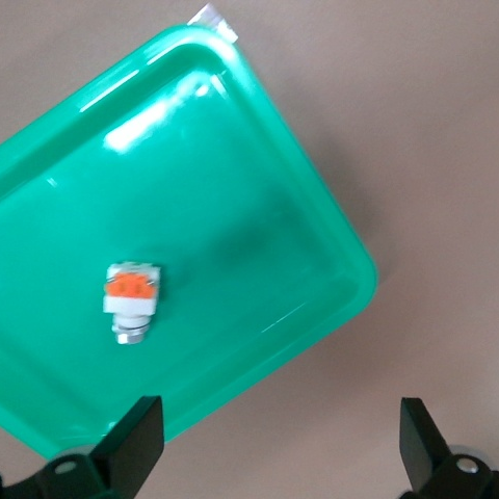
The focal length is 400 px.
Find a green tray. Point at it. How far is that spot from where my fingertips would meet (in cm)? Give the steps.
Where the fingertips would meet: at (283, 406), depth ≈ 16.4 cm
Green tray: at (171, 165), depth ≈ 31.7 cm
Ahead = object depth - fingertip depth = 31.7 - 16.4 = 15.3 cm
Right of the fingertips ≈ -9.8 cm
Down from the fingertips ≈ -13.2 cm
Straight-line distance = √(ahead² + right² + down²) = √(15.3² + (-9.8)² + (-13.2)²) = 22.5 cm
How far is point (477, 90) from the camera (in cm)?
34.5
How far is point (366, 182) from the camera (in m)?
0.352
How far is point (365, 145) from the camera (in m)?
0.341
